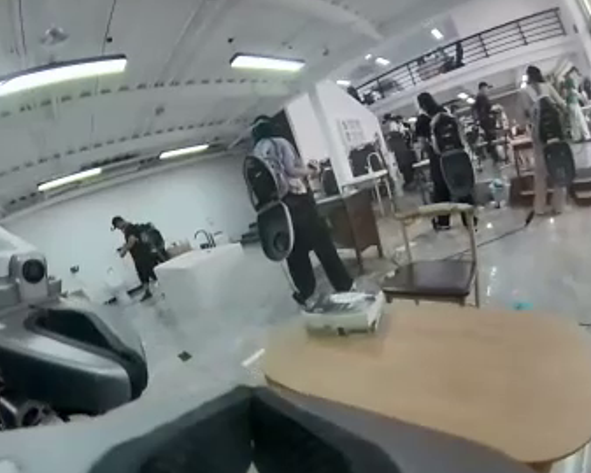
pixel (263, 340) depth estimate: 194 cm
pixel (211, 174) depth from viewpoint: 529 cm
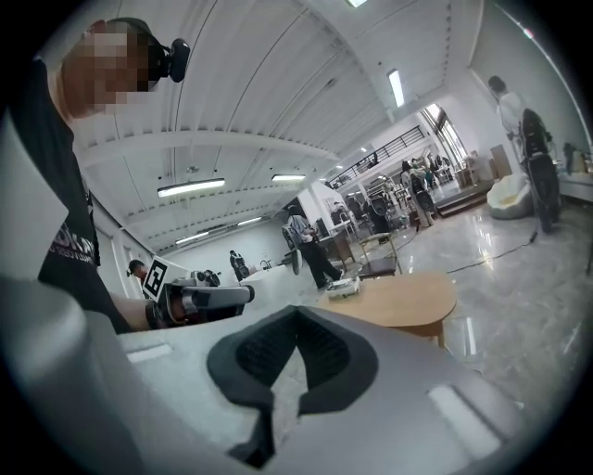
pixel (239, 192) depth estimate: 378 cm
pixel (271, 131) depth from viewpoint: 213 cm
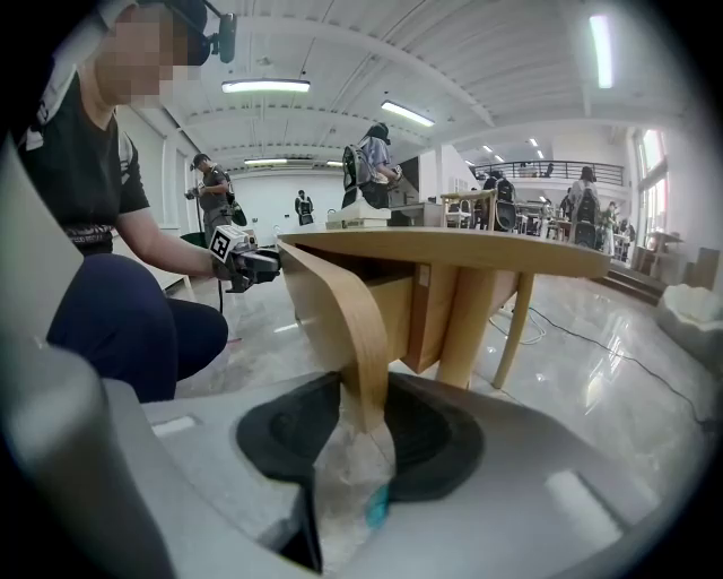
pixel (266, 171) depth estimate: 451 cm
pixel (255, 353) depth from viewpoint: 64 cm
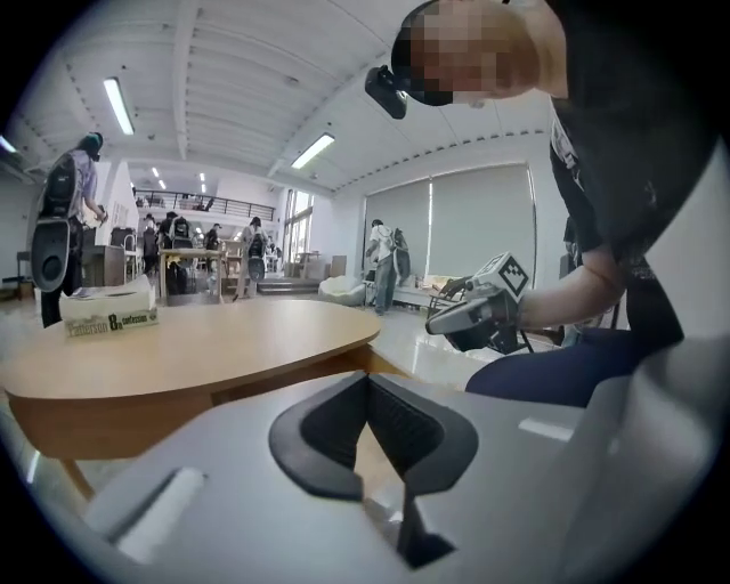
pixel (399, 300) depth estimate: 335 cm
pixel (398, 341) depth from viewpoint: 158 cm
